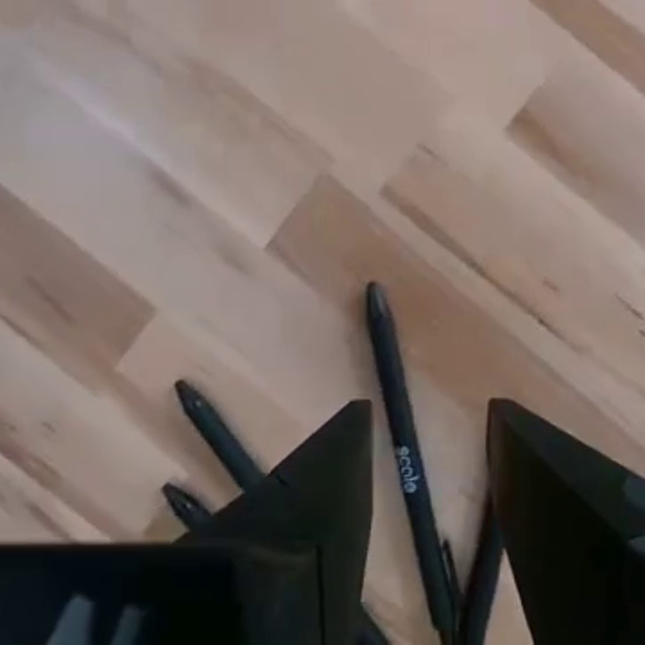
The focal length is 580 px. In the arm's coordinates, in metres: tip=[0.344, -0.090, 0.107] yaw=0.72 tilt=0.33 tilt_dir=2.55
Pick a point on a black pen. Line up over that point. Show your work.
Black pen: pixel (380, 321)
Going straight down, the gripper lands at: (432, 357)
Offset right in the picture ≈ -0.020 m
Offset up in the picture ≈ 0.015 m
Picture right, in the arm's axes = (cos(yaw), sin(yaw)) = (cos(0.72), sin(0.72)) = (0.752, 0.659)
Picture up, in the arm's axes = (-sin(yaw), cos(yaw)) = (-0.659, 0.752)
Move = offset right · picture right + offset up · picture up = -0.020 · (0.752, 0.659) + 0.015 · (-0.659, 0.752) = (-0.025, -0.002) m
New position = tip + move = (0.344, -0.090) + (-0.025, -0.002) = (0.319, -0.092) m
Distance to move = √((-0.025)² + (-0.002)²) = 0.025 m
Lined up already (within 0.02 m)? 0.025 ≥ 0.02, so no
